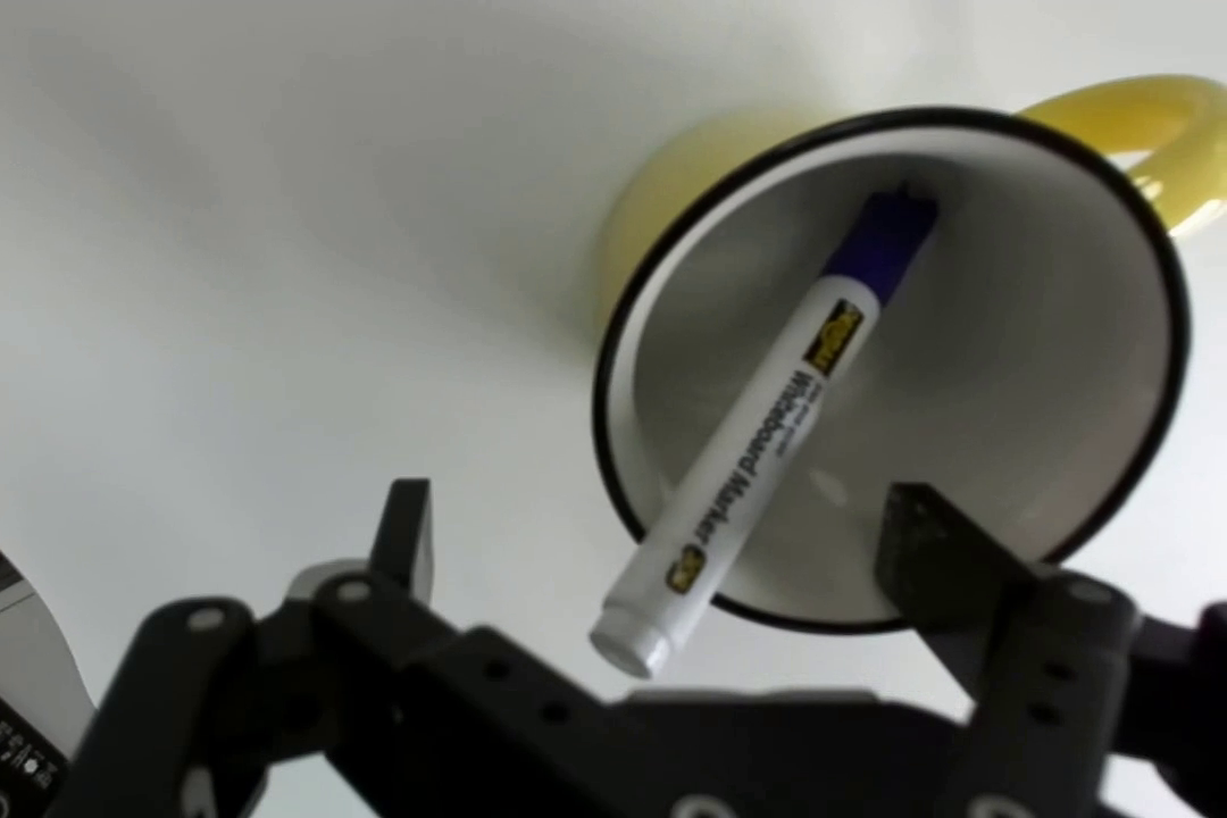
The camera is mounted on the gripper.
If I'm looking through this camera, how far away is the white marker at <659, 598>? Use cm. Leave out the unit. 14.6
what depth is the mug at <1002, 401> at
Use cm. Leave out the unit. 17.3
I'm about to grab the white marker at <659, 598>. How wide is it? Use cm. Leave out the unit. 1.5
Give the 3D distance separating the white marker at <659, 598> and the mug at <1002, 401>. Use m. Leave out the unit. 0.088
